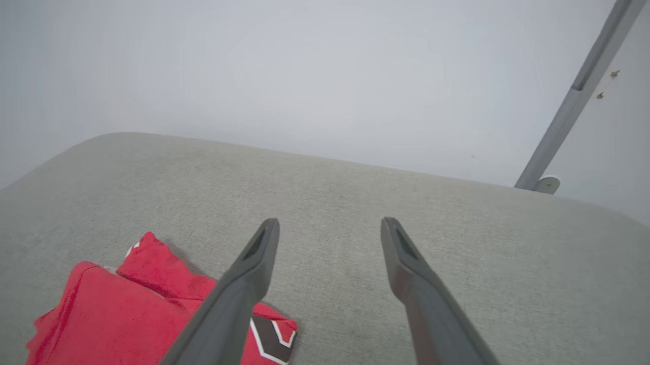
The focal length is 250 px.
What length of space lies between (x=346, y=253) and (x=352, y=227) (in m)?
0.04

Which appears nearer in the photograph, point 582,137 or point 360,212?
point 360,212

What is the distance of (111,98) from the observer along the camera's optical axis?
64.4 centimetres

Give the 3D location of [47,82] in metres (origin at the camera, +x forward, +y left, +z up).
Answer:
(0.650, 0.753, 0.275)

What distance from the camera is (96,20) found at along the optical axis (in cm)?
50.7

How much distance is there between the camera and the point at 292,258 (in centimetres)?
27.9

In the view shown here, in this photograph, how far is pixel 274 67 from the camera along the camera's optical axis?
19.66 inches

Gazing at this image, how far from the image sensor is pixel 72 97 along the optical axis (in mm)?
666

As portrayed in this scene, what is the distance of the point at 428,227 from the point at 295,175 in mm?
208

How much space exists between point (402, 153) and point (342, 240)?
325 millimetres

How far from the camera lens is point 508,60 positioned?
39.6cm

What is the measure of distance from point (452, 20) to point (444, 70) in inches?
3.02

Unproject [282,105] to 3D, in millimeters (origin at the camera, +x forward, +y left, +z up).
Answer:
(553, 91, 171)

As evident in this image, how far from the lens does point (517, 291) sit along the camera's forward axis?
0.793 ft

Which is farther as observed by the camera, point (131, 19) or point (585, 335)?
point (131, 19)

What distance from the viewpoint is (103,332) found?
7.95 inches

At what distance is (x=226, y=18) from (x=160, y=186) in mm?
321

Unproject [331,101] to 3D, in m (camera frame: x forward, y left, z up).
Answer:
(0.518, -0.017, 0.168)

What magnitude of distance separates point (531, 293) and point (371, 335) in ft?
0.54

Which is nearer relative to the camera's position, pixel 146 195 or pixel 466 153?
pixel 146 195

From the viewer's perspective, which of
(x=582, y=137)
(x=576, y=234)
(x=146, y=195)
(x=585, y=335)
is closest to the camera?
(x=585, y=335)

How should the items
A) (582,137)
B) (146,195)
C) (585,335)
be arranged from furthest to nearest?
(582,137) → (146,195) → (585,335)

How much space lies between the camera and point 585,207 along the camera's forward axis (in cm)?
33.9
